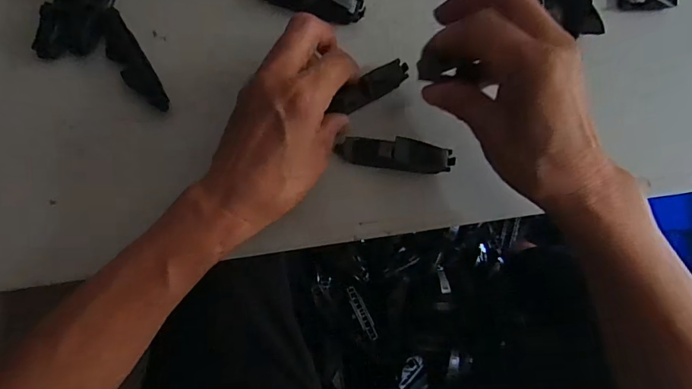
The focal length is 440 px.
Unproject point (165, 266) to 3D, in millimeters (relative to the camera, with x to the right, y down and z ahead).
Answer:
(-106, 42, 248)

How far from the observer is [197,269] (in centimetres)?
25.0

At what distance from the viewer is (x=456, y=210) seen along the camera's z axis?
0.326 m

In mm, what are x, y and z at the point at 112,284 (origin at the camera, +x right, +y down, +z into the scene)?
(-139, 54, 249)

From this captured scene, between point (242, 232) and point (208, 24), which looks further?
point (208, 24)

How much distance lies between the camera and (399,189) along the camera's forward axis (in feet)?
1.059

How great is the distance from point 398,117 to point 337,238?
10.1cm

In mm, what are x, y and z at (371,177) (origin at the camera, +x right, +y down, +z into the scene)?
(16, -12, 320)

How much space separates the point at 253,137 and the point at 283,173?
0.089ft

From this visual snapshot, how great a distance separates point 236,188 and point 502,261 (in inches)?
19.44

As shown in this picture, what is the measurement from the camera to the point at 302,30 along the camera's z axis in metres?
0.259

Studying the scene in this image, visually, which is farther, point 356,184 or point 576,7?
point 576,7

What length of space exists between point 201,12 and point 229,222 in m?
0.173

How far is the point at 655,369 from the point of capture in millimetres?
275

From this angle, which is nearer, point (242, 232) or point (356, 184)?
point (242, 232)

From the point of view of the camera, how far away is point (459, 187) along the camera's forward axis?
32.4cm

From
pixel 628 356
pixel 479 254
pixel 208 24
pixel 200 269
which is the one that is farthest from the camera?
pixel 479 254

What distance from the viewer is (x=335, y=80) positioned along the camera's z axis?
261 millimetres

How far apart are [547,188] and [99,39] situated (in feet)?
1.007

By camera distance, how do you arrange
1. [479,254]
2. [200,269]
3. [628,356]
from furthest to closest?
[479,254] > [628,356] > [200,269]

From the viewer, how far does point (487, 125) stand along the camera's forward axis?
26.3 centimetres

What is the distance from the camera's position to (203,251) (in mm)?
249

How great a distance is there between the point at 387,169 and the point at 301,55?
0.104 meters
